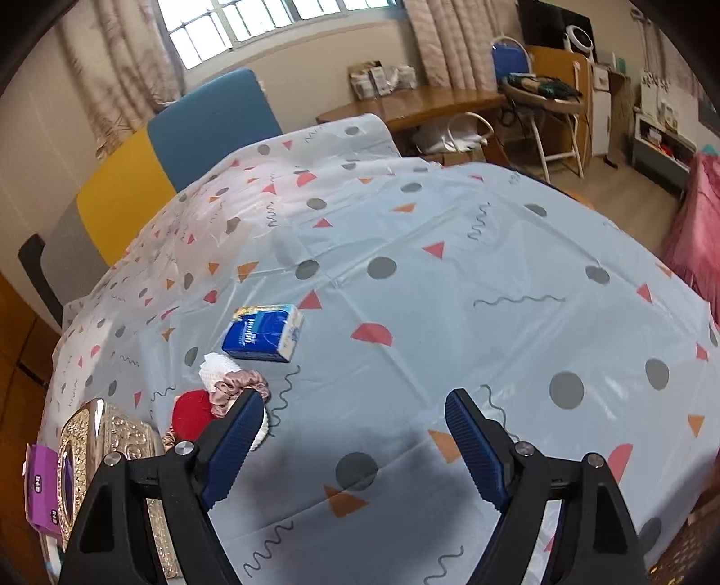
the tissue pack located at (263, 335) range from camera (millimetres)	252
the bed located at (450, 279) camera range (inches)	10.2
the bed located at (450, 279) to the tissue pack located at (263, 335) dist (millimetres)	189
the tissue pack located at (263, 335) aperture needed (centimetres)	5.6
